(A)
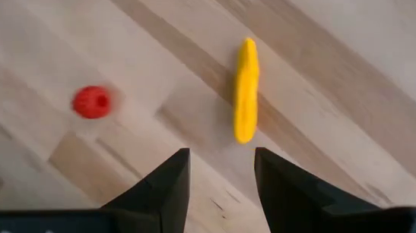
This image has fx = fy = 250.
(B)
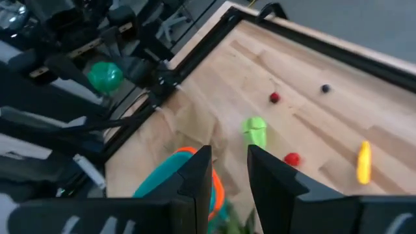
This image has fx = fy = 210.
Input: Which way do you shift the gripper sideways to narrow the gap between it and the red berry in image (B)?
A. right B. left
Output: A
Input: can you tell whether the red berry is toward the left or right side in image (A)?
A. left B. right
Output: A
